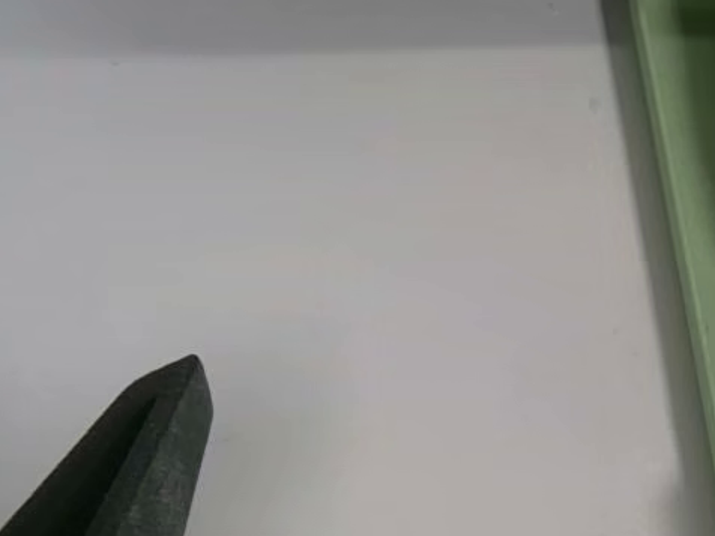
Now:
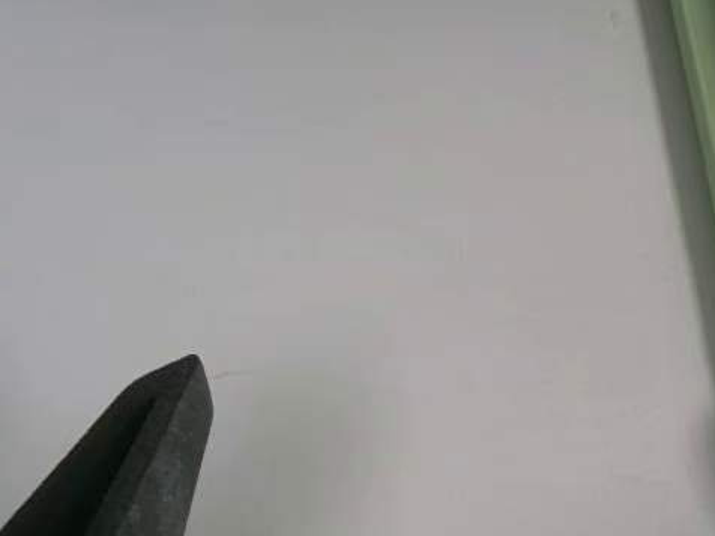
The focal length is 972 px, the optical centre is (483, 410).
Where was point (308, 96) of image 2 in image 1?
[308, 179]
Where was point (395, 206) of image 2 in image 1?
[386, 283]
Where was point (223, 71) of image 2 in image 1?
[229, 155]
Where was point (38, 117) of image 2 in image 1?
[59, 198]
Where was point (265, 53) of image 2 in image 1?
[268, 138]
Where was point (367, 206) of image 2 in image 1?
[360, 283]
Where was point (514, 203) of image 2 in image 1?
[496, 280]
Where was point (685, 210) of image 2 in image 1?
[655, 288]
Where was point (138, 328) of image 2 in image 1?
hidden
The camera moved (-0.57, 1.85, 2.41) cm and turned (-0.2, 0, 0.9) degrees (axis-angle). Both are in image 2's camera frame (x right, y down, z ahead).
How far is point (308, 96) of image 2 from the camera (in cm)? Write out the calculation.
Same point in image 1: (308, 179)
Lens distortion: small
With the camera's turn undone = (308, 179) rotated by (0.2, 0, -0.9) degrees = (304, 178)
Disparity in y = 178 - 96 = 82 px
Pixels from centre = 178 - 410 = -232 px
Depth = (focal length × move down - pixels from centre × move ahead) / disparity = (972 × 1.85 - (-232) × 2.41) / 82 = (1798.2 - (-559.12)) / 82 = 2357.32 / 82 = 28.7 cm
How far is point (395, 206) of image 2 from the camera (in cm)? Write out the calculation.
Same point in image 1: (386, 283)
Lens distortion: small
With the camera's turn undone = (386, 283) rotated by (0.2, 0, -0.9) degrees = (384, 281)
Disparity in y = 281 - 206 = 75 px
Pixels from centre = 281 - 410 = -129 px
Depth = (focal length × move down - pixels from centre × move ahead) / disparity = (972 × 1.85 - (-129) × 2.41) / 75 = (1798.2 - (-310.89)) / 75 = 2109.09 / 75 = 28.1 cm
